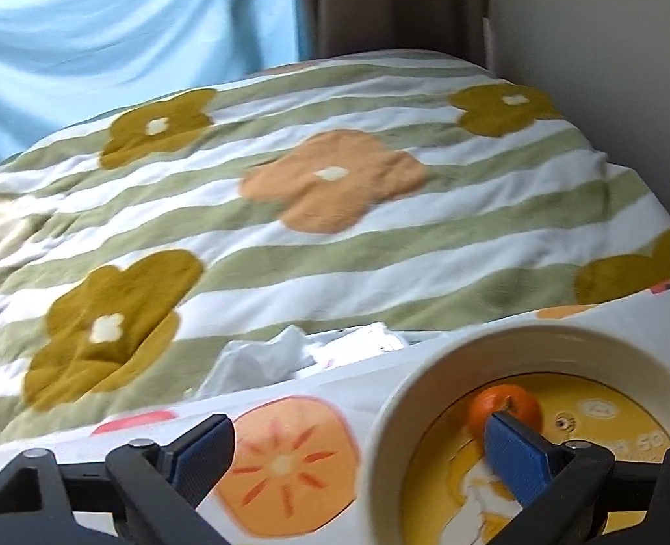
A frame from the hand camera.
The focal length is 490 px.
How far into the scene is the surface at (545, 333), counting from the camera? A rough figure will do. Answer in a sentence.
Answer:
The distance between the camera and the surface at (545, 333) comes out to 0.25 metres.
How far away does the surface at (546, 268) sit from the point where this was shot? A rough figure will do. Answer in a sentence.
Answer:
The z-distance from the camera to the surface at (546, 268) is 0.57 metres.
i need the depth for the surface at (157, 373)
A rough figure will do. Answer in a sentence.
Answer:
Seen from the camera, the surface at (157, 373) lies at a depth of 0.50 metres.
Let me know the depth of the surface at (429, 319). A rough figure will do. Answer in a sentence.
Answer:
The distance between the camera and the surface at (429, 319) comes out to 0.54 metres.
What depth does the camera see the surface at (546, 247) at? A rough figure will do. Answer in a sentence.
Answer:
From where the picture was taken, the surface at (546, 247) is about 0.59 metres away.
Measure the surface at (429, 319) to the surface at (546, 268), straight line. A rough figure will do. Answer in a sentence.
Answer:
Measured in 3D, the distance from the surface at (429, 319) to the surface at (546, 268) is 0.17 metres.
